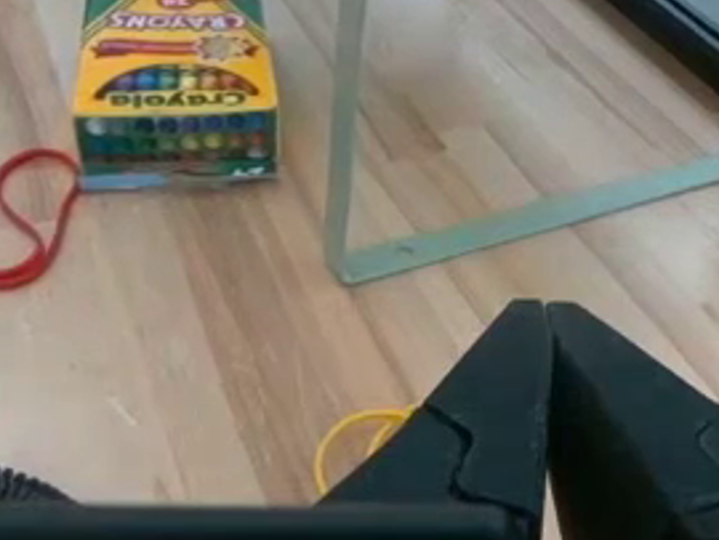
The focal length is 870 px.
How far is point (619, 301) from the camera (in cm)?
31.3
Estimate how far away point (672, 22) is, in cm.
46.2
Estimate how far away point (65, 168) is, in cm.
32.1
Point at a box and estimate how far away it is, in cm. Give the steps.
Pixel: (177, 99)
Opposite edges: (74, 89), (274, 78)
Size in pixels = √((274 - 74)² + (89 - 78)²) = 200 px
True size ≈ 7.2 cm
Distance = focal length × true size / size in pixels = 870 × 7.2 / 200 = 31.3 cm
